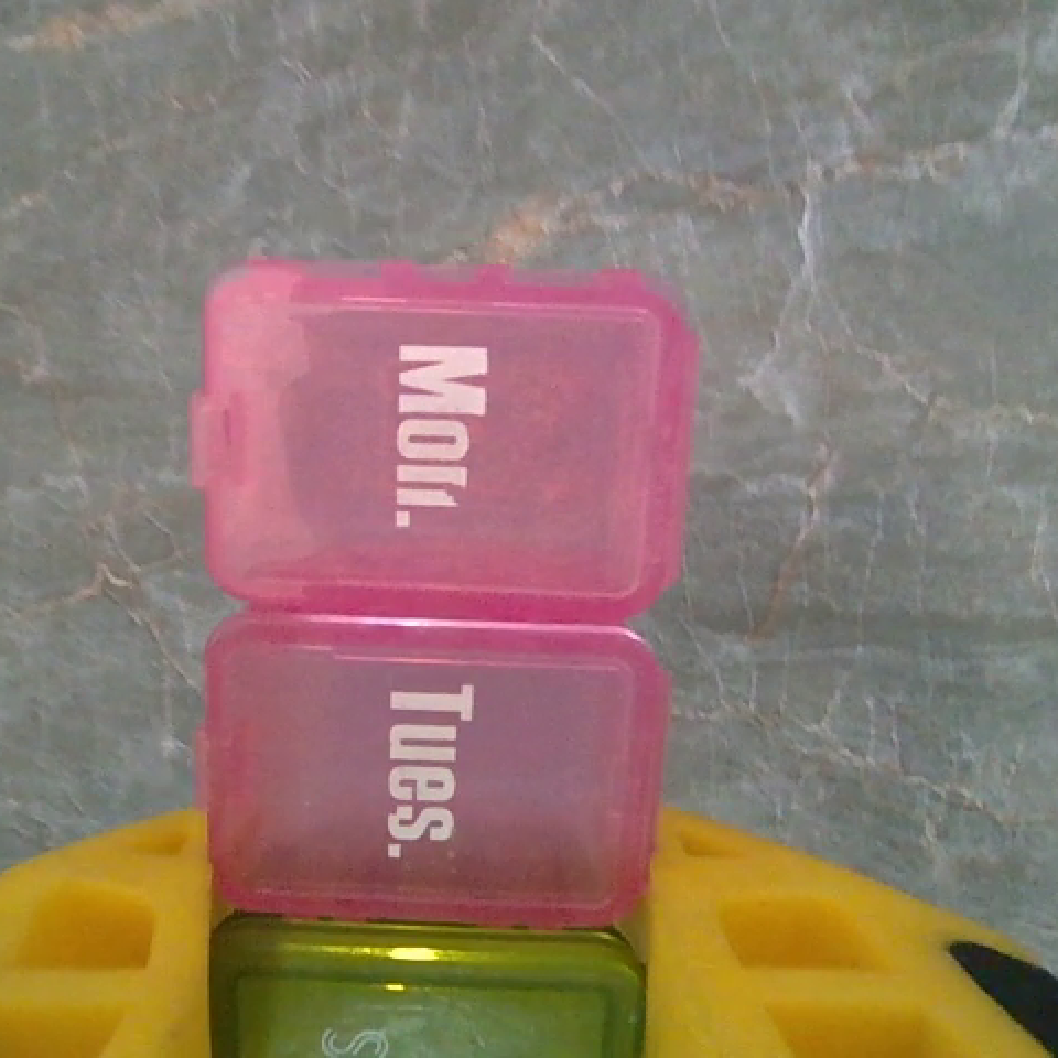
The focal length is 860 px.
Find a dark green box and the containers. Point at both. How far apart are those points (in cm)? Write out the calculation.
Dark green box: pixel (424, 1003), depth ≈ 7.4 cm
Containers: pixel (435, 598), depth ≈ 7.0 cm
Offset across the image ≈ 3.6 cm
Depth offset = 7.4 - 7.0 = 0.4 cm
Straight-line distance = √(offset across the image² + depth offset²) = √(3.6² + 0.4²) = 3.6 cm
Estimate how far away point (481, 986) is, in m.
0.074
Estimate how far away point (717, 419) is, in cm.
17.7
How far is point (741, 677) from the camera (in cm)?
17.6
